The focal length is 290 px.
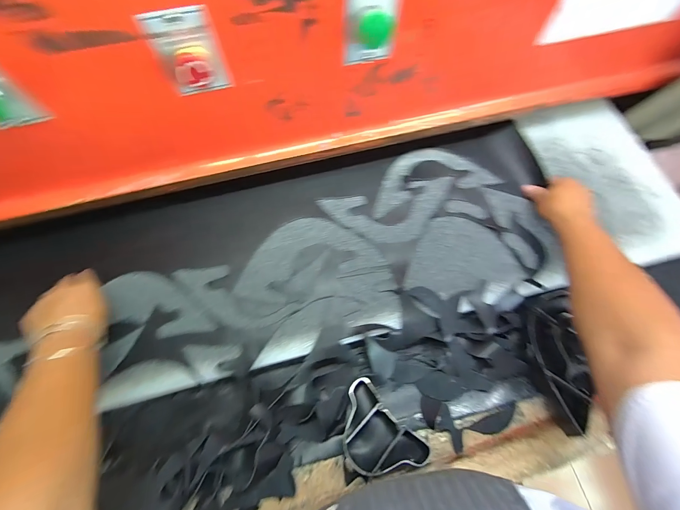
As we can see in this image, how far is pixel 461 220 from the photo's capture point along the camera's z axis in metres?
0.526

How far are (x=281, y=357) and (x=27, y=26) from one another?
45.2cm

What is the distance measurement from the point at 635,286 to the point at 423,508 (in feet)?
1.088

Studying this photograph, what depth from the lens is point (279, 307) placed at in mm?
468

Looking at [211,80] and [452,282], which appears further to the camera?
[452,282]

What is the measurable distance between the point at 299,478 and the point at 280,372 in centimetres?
14.2

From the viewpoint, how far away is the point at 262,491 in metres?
0.383

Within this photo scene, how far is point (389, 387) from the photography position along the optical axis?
0.457 metres

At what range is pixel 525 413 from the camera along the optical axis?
1.423 feet

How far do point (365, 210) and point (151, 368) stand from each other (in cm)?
42.4

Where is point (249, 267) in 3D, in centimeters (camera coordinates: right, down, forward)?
(-15.5, 2.2, 49.6)

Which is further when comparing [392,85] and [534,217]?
[534,217]

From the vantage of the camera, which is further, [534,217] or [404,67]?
[534,217]

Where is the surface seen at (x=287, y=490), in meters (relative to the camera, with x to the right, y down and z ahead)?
(-0.069, 0.314, 0.385)

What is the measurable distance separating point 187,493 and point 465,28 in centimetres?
72.0

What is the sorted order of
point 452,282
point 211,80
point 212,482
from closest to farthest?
point 211,80, point 212,482, point 452,282

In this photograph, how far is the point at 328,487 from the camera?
39.9 cm

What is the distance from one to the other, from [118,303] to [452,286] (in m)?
0.551

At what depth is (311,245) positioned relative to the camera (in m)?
0.509

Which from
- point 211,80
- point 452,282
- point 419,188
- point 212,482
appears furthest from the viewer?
point 419,188

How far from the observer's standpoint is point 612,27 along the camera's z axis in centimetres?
53.6

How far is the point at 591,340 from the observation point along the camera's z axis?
13.36 inches

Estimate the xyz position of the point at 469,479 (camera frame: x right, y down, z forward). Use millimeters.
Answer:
(120, 208, 266)
